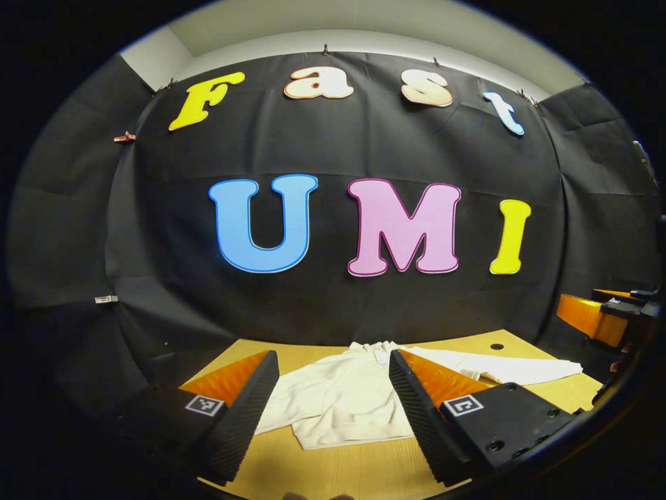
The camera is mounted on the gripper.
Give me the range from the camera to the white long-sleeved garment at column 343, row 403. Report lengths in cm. 40.0cm
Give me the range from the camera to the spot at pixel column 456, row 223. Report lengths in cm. 60.6cm
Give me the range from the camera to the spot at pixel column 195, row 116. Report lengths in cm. 55.0cm
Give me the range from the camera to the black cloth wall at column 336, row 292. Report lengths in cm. 66.3cm
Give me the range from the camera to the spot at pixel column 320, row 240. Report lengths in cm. 62.4cm
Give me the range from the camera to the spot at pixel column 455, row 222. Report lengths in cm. 60.5cm
